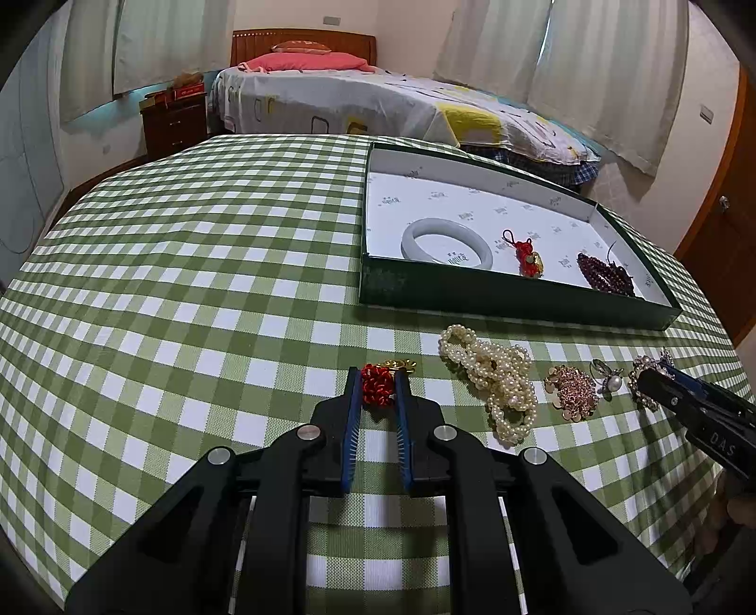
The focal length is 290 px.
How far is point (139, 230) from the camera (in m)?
0.187
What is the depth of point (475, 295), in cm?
15.8
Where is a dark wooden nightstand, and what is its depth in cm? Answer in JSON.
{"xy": [177, 127], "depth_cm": 126.0}
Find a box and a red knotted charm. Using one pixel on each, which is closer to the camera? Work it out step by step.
Box: at (410, 184), depth ~ 28.5 cm
Red knotted charm: at (376, 379), depth ~ 12.3 cm
Compare the depths: 12.3 < 28.5
Closer to the camera: red knotted charm
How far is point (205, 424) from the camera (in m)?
0.104
